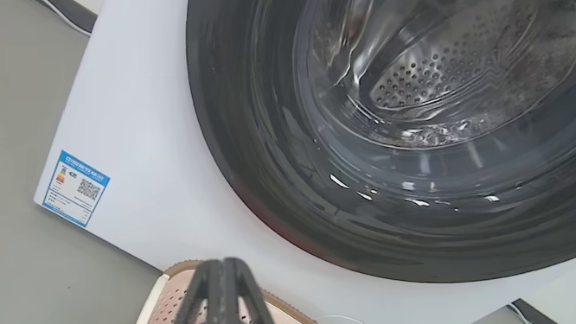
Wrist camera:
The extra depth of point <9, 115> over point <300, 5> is 25.4 cm.
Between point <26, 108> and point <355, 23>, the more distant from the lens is point <26, 108>.
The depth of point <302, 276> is 63.1 cm.
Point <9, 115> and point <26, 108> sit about 4.1 cm from each other.
